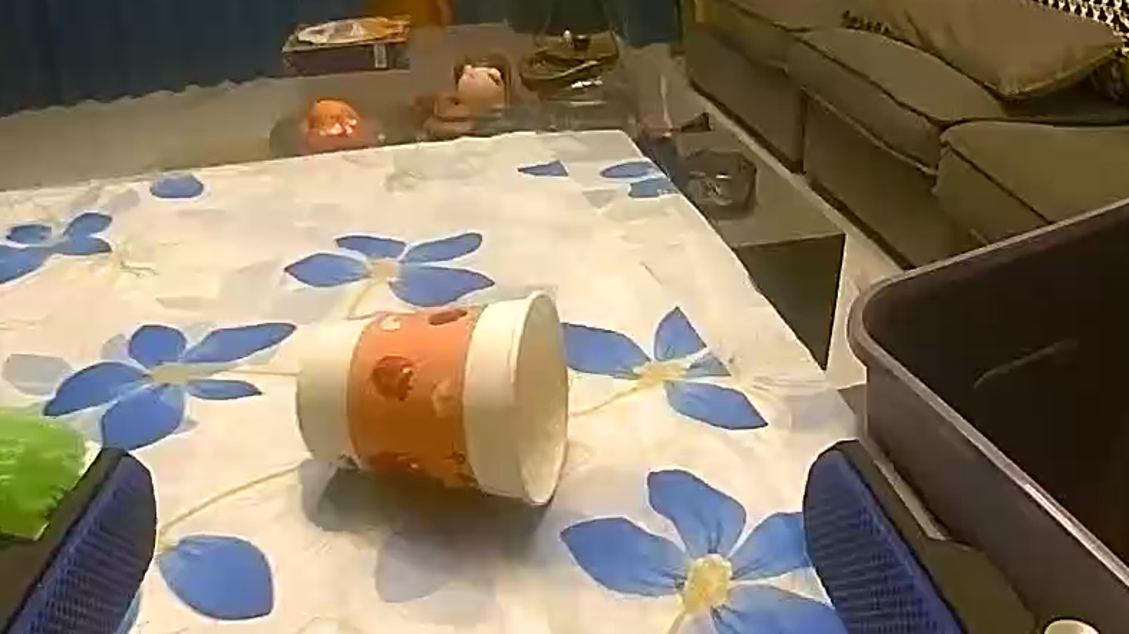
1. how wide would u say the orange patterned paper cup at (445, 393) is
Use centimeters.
5.7 centimetres
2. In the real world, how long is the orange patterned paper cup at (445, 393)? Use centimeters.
9.2 centimetres
